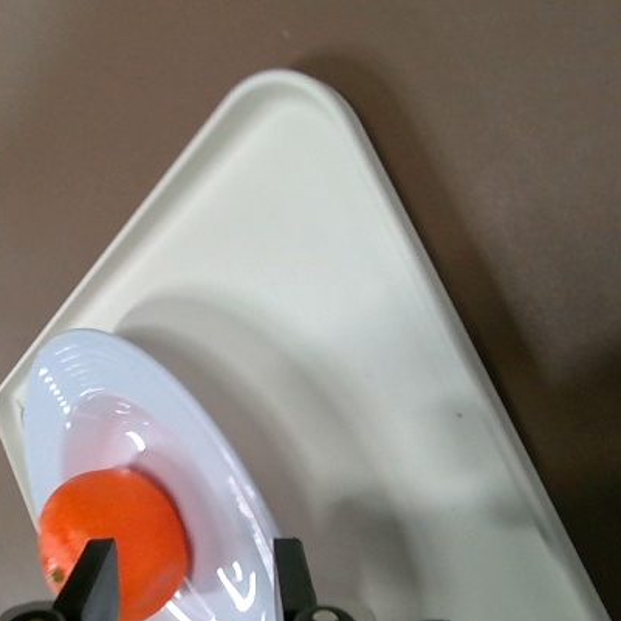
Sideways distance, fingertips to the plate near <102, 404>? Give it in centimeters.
left: 4.8 cm
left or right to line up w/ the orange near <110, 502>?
left
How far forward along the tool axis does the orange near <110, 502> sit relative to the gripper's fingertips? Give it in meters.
about 0.095 m
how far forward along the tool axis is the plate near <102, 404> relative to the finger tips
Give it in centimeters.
about 11.5 cm
